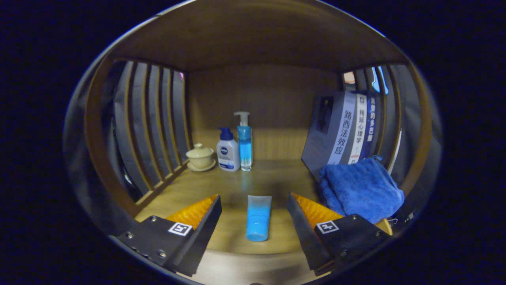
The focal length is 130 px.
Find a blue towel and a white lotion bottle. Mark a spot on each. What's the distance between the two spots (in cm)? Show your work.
Blue towel: pixel (359, 189), depth ≈ 15.9 cm
White lotion bottle: pixel (227, 147), depth ≈ 33.1 cm
Gap in the image plane ≈ 26.5 cm
Depth gap = 33.1 - 15.9 = 17.2 cm
Distance = sqrt(gap in the image plane^2 + depth gap^2) = sqrt(26.5^2 + 17.2^2) = 31.6 cm
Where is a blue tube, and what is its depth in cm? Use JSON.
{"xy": [259, 202], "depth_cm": 20.8}
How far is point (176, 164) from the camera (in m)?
0.336
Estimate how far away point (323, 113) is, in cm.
30.4
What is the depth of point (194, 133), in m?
0.410
